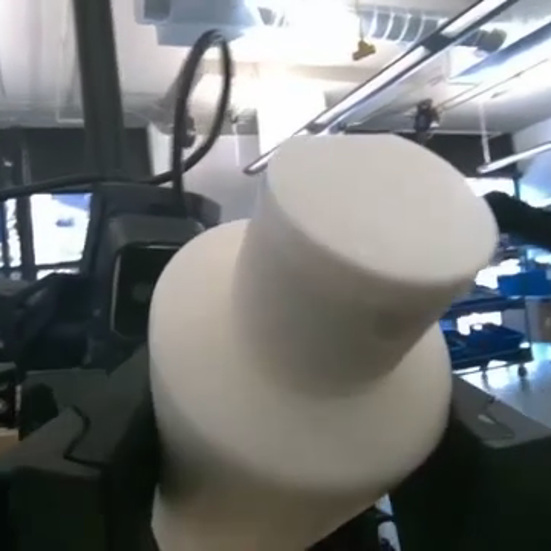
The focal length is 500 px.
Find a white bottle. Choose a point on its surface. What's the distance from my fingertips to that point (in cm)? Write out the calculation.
Where the fingertips would meet: at (255, 366), depth ≈ 11.0 cm
White bottle: at (303, 297), depth ≈ 6.0 cm
Ahead = object depth − fingertip depth = 6.0 − 11.0 = -5.0 cm
Right of the fingertips ≈ 0.1 cm
Down from the fingertips ≈ -1.7 cm
Total distance = √(ahead² + right² + down²) = √((-5.0)² + 0.1² + (-1.7)²) = 5.3 cm
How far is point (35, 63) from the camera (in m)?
3.746
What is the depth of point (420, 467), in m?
0.078
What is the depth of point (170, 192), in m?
0.269
